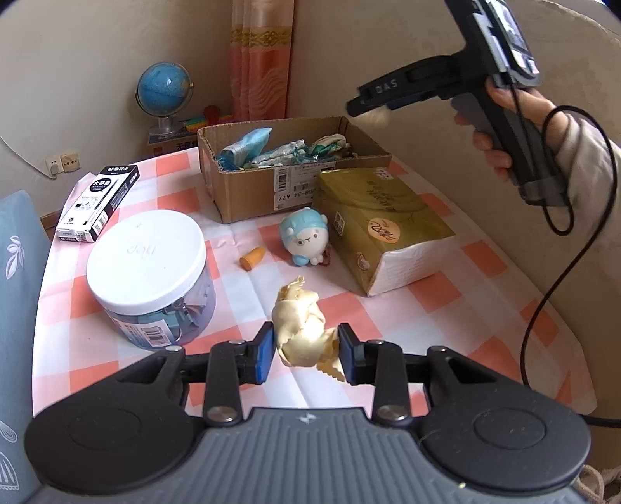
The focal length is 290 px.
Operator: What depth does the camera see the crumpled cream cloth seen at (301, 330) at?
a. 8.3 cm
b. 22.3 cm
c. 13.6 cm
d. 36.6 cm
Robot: c.
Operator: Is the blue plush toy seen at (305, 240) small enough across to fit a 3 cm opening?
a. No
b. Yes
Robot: a.
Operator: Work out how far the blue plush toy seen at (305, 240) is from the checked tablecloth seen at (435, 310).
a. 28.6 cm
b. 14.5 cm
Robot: b.
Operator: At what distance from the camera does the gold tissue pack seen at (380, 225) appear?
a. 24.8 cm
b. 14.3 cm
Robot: a.
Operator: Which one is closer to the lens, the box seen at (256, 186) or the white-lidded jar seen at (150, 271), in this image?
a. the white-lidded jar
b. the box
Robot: a.
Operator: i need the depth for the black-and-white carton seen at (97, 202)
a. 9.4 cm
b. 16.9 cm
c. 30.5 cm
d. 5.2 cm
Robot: c.
